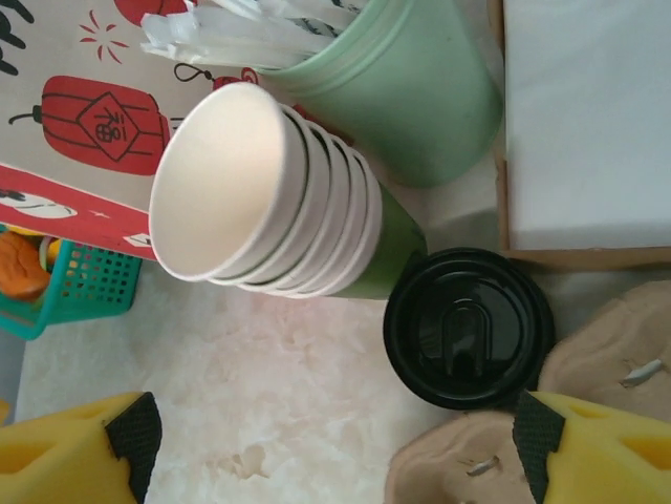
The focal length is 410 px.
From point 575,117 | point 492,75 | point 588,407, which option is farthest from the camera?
point 492,75

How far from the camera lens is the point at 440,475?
0.233m

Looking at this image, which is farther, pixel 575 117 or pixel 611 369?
pixel 575 117

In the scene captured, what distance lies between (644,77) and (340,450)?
0.977ft

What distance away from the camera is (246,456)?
0.355 m

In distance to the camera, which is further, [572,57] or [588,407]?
[572,57]

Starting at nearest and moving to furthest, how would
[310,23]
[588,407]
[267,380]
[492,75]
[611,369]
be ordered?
[588,407] < [310,23] < [611,369] < [492,75] < [267,380]

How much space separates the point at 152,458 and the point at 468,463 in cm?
19.6

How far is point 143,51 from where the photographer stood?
217 millimetres

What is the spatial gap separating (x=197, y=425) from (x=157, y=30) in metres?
0.359

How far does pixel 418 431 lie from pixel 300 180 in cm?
19.8

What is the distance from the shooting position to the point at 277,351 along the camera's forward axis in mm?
362

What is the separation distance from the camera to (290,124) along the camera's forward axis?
17.0 centimetres

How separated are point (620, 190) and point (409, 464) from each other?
181 millimetres

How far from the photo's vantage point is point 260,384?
0.364 m

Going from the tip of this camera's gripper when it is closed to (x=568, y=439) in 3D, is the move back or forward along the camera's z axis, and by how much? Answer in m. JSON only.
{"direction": "back", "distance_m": 0.019}

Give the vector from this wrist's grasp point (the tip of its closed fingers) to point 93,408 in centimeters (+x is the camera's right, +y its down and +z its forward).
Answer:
(-4.9, -0.5, -1.2)

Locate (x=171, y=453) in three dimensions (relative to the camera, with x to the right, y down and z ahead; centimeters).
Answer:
(-16.5, 19.7, 41.1)

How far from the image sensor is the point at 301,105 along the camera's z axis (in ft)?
0.751

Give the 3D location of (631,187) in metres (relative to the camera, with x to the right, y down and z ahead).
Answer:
(0.145, -0.034, 0.200)

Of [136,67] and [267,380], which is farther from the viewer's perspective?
[267,380]

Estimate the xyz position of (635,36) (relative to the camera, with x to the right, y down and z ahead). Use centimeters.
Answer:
(15.6, -11.5, 21.3)

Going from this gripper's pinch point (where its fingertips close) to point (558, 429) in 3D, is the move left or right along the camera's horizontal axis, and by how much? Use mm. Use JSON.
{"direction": "right", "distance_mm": 41}

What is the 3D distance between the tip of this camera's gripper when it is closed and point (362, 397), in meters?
0.224

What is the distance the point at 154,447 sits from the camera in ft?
0.305

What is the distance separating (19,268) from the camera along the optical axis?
556 millimetres

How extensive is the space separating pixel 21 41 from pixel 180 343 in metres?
0.326
